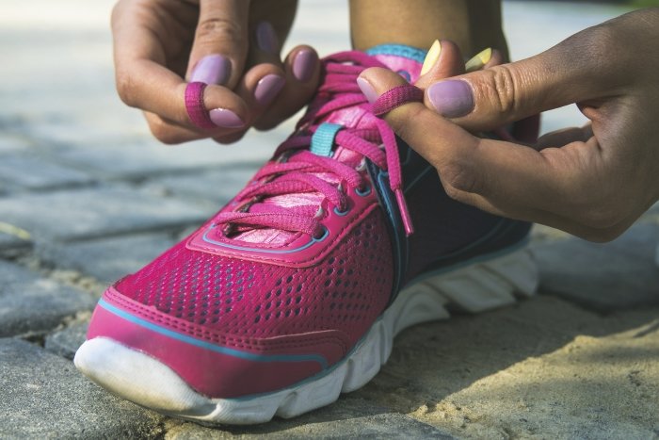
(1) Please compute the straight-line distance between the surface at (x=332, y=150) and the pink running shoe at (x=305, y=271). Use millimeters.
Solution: 73
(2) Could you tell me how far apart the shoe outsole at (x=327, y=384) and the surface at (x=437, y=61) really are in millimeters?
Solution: 136
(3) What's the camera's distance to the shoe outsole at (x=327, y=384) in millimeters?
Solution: 549
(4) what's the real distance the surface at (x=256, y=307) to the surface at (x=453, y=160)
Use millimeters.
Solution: 98
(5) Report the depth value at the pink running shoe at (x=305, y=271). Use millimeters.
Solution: 551
